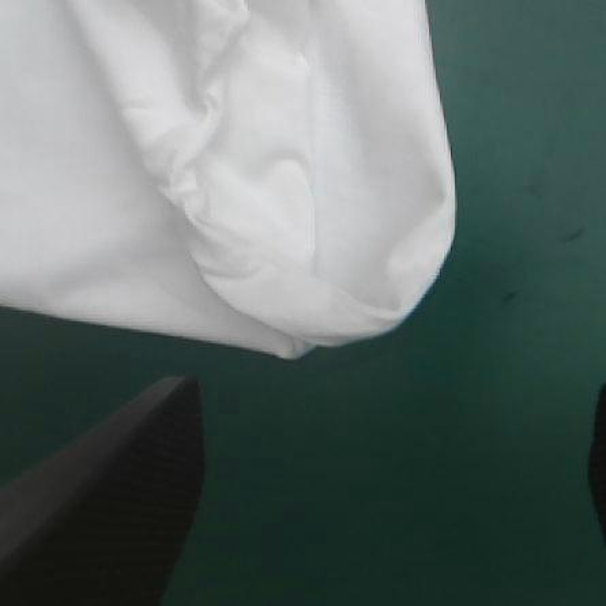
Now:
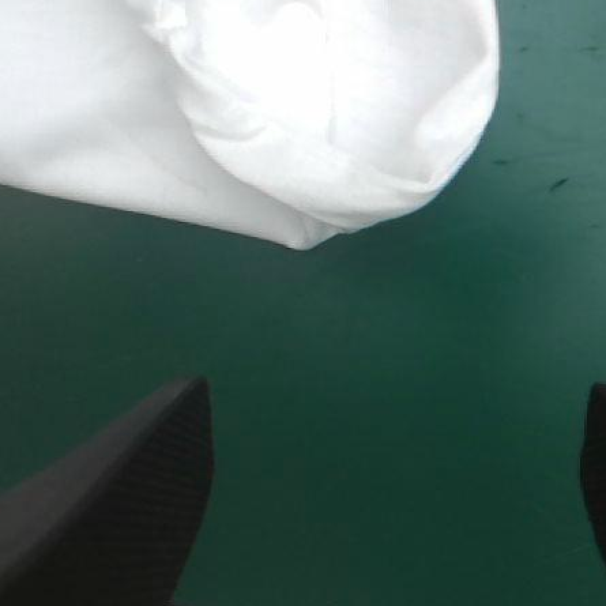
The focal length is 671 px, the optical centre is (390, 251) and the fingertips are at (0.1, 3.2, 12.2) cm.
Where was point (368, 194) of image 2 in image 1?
[347, 321]
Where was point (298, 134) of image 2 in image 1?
[289, 271]
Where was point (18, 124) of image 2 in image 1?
[44, 261]
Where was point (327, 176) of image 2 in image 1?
[313, 306]
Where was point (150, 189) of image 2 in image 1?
[158, 313]
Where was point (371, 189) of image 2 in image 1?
[349, 317]
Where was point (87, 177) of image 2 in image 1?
[103, 304]
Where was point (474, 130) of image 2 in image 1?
[436, 262]
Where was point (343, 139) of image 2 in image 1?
[326, 273]
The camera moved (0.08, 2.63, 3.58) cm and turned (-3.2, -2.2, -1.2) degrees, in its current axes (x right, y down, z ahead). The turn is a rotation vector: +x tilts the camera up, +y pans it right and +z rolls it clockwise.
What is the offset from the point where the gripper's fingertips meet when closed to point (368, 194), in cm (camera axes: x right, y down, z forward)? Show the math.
Same point in image 1: (347, 321)
Lens distortion: small
Without the rotation = (347, 321) rotated by (3.2, 2.2, 1.2) degrees = (372, 283)
Shift in y = 283 − 194 = 89 px
Pixels from centre = 283 − 251 = 32 px
Depth = (focal length × move down − pixels from centre × move ahead) ÷ shift = (671 × 2.63 − 32 × 3.58) ÷ 89 = (1764.73 − 114.56) ÷ 89 = 1650.17 ÷ 89 = 18.5 cm
Right of the camera = (x − centre x) × depth ÷ focal length = (368 − 390) × 18.5 ÷ 671 = -0.6 cm
Down from the camera = (y − centre y) × depth ÷ focal length = (194 − 251) × 18.5 ÷ 671 = -1.6 cm
Offset = (right, down, depth) − fingertips = (-0.6, -1.6, 18.5) − (0.1, 3.2, 12.2) = (-0.7, -4.8, 6.3) cm
Between the fingers? no
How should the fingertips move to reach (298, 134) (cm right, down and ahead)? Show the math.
Same point in image 1: (289, 271)
Lens distortion: small
Without the rotation = (289, 271) rotated by (3.2, 2.2, 1.2) degrees = (315, 232)
Shift in y = 232 − 134 = 98 px
Pixels from centre = 232 − 251 = -19 px
Depth = (focal length × move down − pixels from centre × move ahead) ÷ shift = (671 × 2.63 − (-19) × 3.58) ÷ 98 = (1764.73 − (-68.02)) ÷ 98 = 1832.75 ÷ 98 = 18.7 cm
Right of the camera = (x − centre x) × depth ÷ focal length = (298 − 390) × 18.7 ÷ 671 = -2.6 cm
Down from the camera = (y − centre y) × depth ÷ focal length = (134 − 251) × 18.7 ÷ 671 = -3.3 cm
Offset = (right, down, depth) − fingertips = (-2.6, -3.3, 18.7) − (0.1, 3.2, 12.2) = (-2.7, -6.5, 6.5) cm
Between the fingers? no
